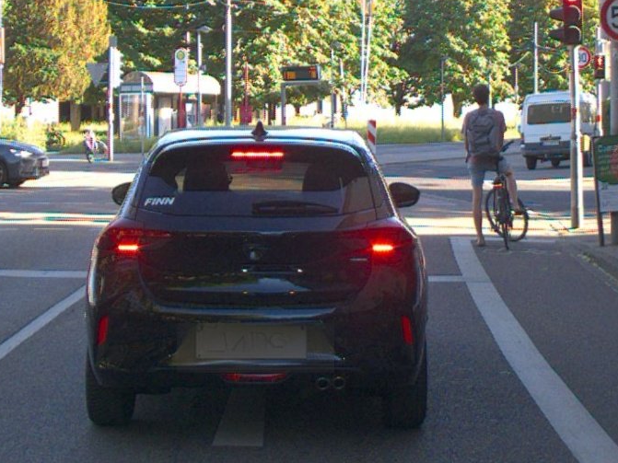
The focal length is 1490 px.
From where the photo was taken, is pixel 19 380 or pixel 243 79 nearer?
pixel 19 380

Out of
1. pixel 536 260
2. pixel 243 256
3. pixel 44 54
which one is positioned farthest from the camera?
pixel 44 54

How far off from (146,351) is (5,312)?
485 centimetres

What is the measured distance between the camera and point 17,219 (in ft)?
70.6

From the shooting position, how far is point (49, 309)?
1194cm

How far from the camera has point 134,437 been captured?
23.2 feet

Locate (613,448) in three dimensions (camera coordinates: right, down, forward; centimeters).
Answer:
(144, 97, 712)

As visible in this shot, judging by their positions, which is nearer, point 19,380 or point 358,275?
point 358,275

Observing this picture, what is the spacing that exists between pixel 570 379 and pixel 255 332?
2602 mm

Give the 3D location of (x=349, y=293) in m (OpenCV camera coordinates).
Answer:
(0.19, 0.27, 7.00)

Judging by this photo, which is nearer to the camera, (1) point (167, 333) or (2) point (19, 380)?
(1) point (167, 333)

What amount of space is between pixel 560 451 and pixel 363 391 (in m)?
1.02

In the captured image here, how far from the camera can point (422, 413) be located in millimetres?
7087

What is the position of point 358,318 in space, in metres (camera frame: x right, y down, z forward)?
(0.23, 0.39, 6.99)

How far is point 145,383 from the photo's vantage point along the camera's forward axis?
7032 mm

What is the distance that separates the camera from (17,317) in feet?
37.1

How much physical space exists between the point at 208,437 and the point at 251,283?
0.71 m

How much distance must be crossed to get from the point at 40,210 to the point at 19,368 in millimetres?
14676

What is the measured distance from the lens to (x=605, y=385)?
860 centimetres

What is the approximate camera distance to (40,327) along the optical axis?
10845 mm

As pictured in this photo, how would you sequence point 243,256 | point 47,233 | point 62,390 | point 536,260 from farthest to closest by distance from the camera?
1. point 47,233
2. point 536,260
3. point 62,390
4. point 243,256

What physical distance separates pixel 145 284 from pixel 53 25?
186 ft

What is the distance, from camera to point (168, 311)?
7.03 metres
